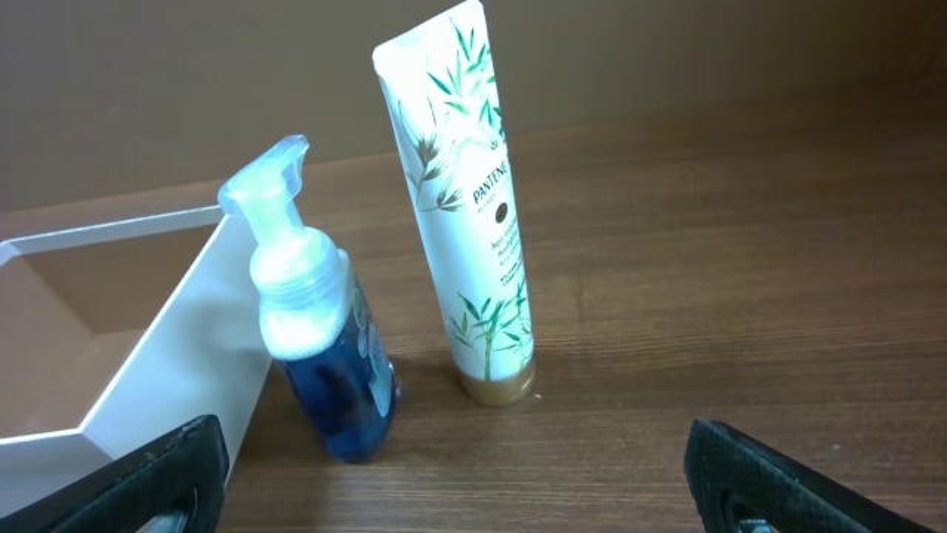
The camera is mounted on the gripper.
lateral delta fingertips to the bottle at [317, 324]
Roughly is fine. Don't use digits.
left: seven centimetres

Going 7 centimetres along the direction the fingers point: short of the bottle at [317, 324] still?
yes

